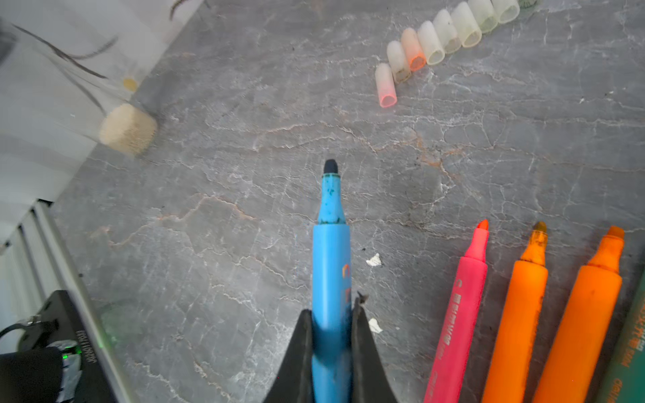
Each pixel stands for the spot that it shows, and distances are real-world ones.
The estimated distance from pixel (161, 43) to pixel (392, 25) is 0.429 metres.
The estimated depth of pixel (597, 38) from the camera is 0.168 metres.
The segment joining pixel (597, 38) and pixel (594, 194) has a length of 0.117 metres.
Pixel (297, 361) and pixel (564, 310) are 0.157 metres apart.
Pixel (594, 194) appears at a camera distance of 0.139 metres.
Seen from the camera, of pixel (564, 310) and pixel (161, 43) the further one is pixel (161, 43).
